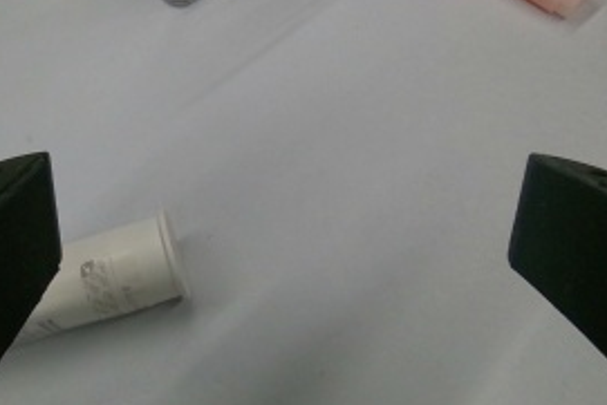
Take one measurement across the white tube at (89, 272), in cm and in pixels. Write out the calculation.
Real size ≈ 2.2 cm
Endpoints: (80, 241), (103, 318)
Apparent size = sqrt((103 - 80)^2 + (318 - 241)^2) = 80 px
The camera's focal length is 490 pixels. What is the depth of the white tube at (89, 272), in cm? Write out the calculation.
Distance from the camera = focal length * real size / apparent size = 490 * 2.2 / 80 = 13.5 cm
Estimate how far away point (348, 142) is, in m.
0.179
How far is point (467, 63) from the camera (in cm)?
19.6
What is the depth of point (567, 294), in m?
0.083
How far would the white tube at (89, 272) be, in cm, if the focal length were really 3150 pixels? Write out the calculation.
Distance from the camera = focal length * real size / apparent size = 3150 * 2.2 / 80 = 86.6 cm
